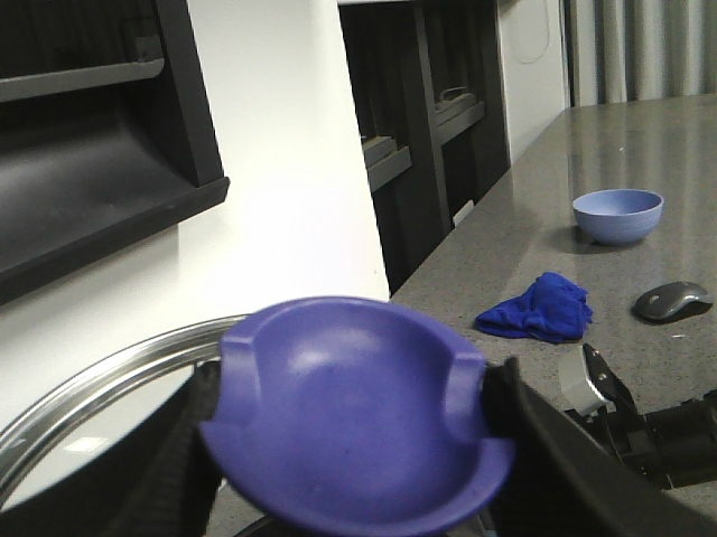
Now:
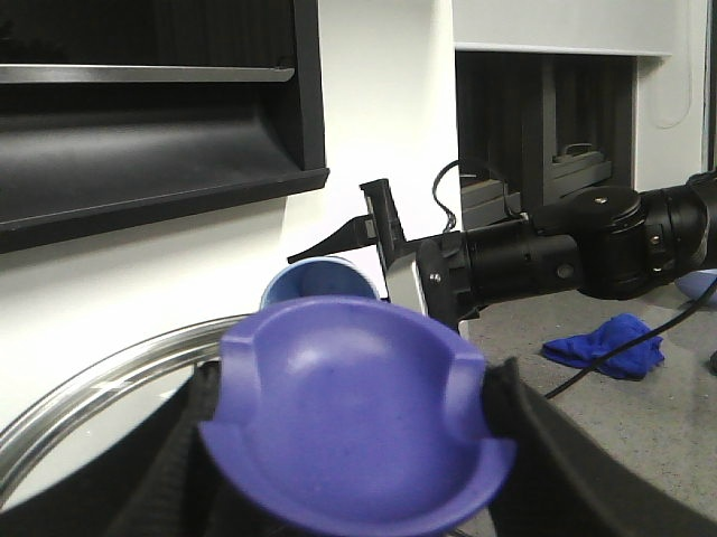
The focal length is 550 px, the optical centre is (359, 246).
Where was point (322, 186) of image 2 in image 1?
[222, 199]
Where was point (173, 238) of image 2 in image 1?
[36, 305]
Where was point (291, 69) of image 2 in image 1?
[160, 60]
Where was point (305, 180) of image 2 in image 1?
[201, 198]
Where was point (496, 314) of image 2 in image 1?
[418, 288]
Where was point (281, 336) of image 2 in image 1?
moved
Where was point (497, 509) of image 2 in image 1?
on the gripper
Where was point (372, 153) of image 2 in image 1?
[269, 143]
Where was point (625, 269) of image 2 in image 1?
moved
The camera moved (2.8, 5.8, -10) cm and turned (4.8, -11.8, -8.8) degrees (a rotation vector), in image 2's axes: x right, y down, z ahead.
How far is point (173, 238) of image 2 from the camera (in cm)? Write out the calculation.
In image 1: (36, 305)
Lens distortion: small
Without the rotation = (36, 305) rotated by (-4.8, 11.8, 8.8) degrees = (163, 306)
Parallax in y = 306 - 238 = 68 px
Pixels from centre = 306 - 246 = 60 px
Depth = (focal length * move down - pixels from centre * move ahead) / parallax = (550 * 5.8 - 60 * (-10)) / 68 = (3190 - (-600)) / 68 = 3790 / 68 = 55.7 cm
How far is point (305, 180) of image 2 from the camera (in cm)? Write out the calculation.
In image 1: (201, 198)
Lens distortion: small
Without the rotation = (201, 198) rotated by (-4.8, 11.8, 8.8) degrees = (324, 231)
Parallax in y = 231 - 180 = 51 px
Pixels from centre = 231 - 246 = -15 px
Depth = (focal length * move down - pixels from centre * move ahead) / parallax = (550 * 5.8 - (-15) * (-10)) / 51 = (3190 - 150) / 51 = 3040 / 51 = 59.6 cm
